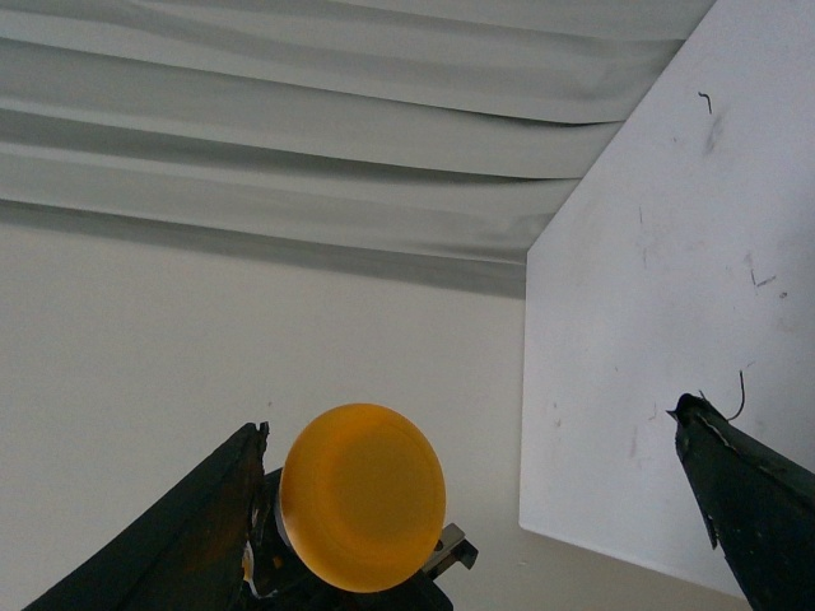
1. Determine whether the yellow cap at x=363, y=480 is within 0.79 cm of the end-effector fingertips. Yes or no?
No.
